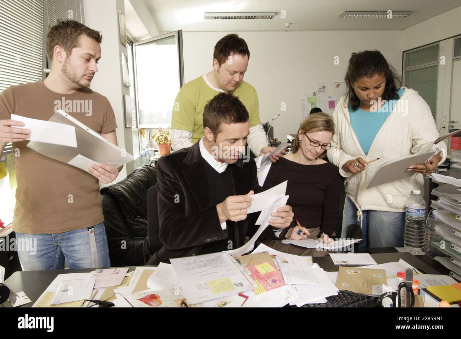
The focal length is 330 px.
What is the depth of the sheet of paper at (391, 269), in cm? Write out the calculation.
Endpoints: (360, 266), (421, 273)
Real size: about 24.2 cm
Apparent size = sqrt((421 - 360)^2 + (273 - 266)^2) = 61 px
Distance = focal length * real size / apparent size = 330 * 24.2 / 61 = 130.9 cm
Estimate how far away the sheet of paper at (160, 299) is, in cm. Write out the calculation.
Endpoints: (129, 298), (184, 298)
Real size: about 17.1 cm
Apparent size = 184 - 129 = 55 px
Distance = focal length * real size / apparent size = 330 * 17.1 / 55 = 102.6 cm
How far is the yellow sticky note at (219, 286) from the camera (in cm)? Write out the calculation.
Endpoints: (209, 288), (233, 283)
Real size: about 7.9 cm
Apparent size = sqrt((233 - 209)^2 + (288 - 283)^2) = 25 px
Distance = focal length * real size / apparent size = 330 * 7.9 / 25 = 104.3 cm
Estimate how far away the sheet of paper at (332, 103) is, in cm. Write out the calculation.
Endpoints: (332, 95), (332, 109)
Real size: about 29.0 cm
Apparent size = 109 - 95 = 14 px
Distance = focal length * real size / apparent size = 330 * 29.0 / 14 = 683.6 cm
